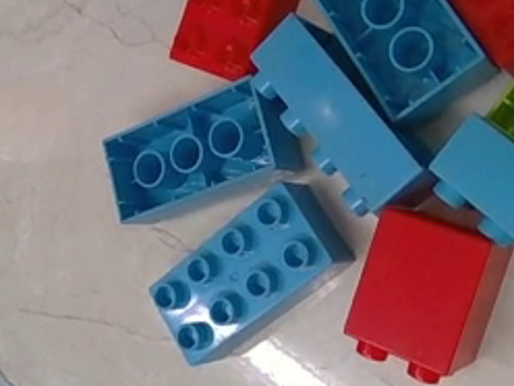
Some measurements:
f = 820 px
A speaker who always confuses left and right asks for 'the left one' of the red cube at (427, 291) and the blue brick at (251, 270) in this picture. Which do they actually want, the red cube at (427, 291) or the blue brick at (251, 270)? the red cube
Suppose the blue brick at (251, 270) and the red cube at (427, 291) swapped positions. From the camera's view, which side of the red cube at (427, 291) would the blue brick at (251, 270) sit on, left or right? right
